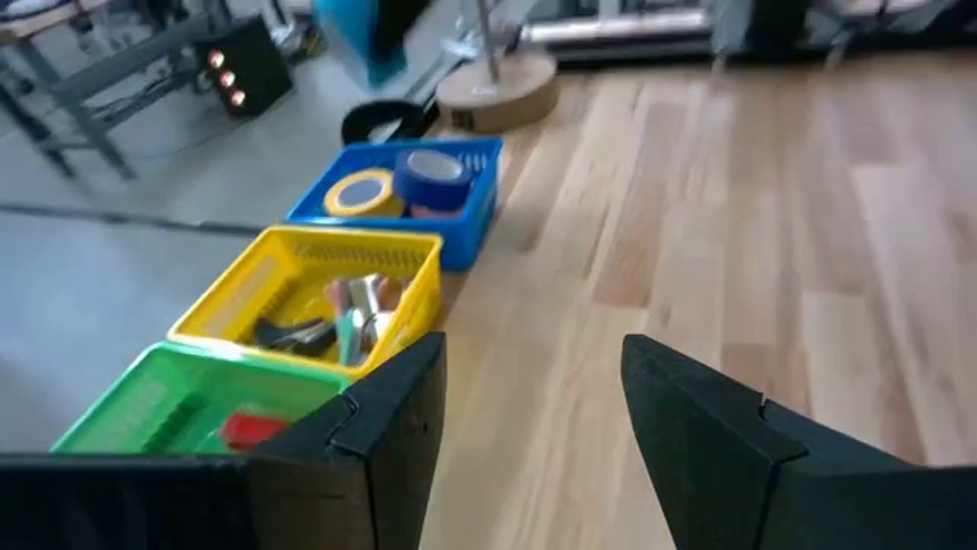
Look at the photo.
Looking at the image, how far left or right of the fingertips is the blue tape roll at column 432, row 176? Reply in plain English.
=> The arm's lateral step to align the jaws with the blue tape roll at column 432, row 176 is 5.7cm to the left.
At what distance from the camera does the blue tape roll at column 432, row 176 appear? Reply in plain English.
=> The camera sees the blue tape roll at column 432, row 176 at a depth of 38.0cm.
